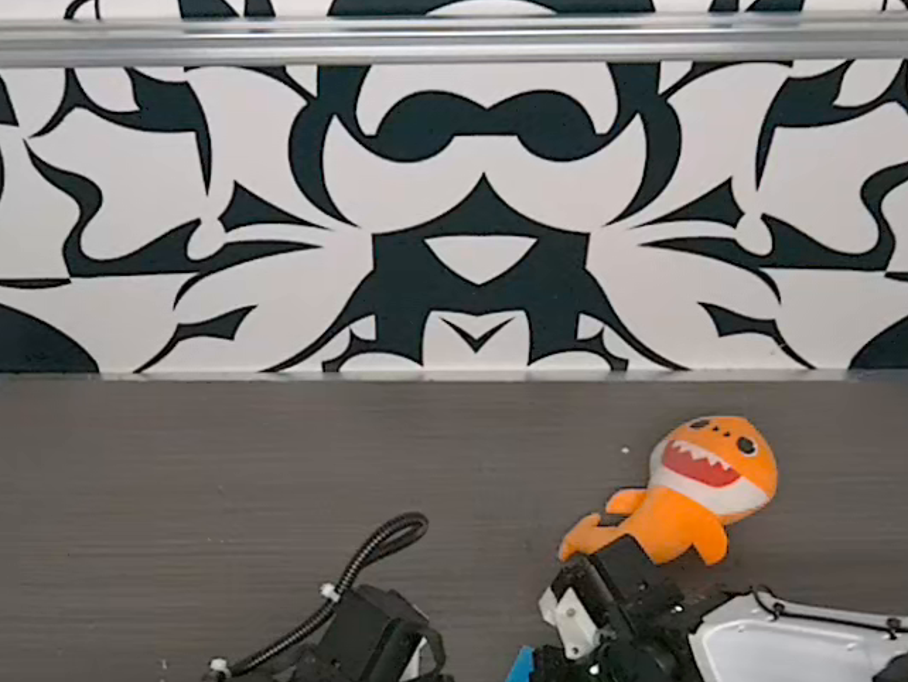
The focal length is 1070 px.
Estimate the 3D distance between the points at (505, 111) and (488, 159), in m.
0.055
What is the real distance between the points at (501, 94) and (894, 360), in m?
0.592
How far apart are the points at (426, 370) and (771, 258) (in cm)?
41.1
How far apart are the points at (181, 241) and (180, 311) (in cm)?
9.5
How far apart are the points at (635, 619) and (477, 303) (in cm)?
53.5
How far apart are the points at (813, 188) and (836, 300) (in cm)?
15.6
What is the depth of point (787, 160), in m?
1.087
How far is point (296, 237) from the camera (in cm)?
114.8
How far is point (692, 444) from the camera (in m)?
1.065
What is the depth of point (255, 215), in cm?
113.3
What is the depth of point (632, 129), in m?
1.058
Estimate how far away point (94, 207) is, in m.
1.115
